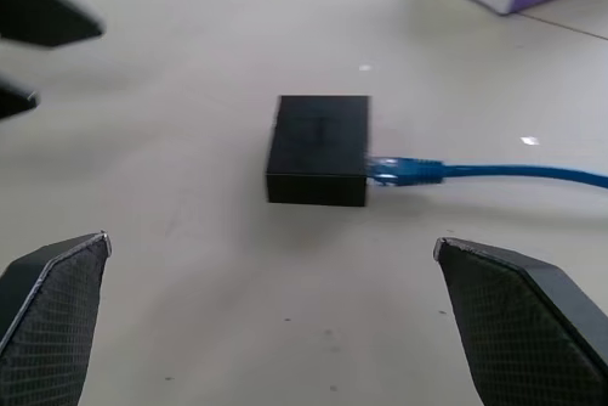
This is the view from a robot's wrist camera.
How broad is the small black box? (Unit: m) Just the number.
0.038
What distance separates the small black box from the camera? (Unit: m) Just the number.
0.187
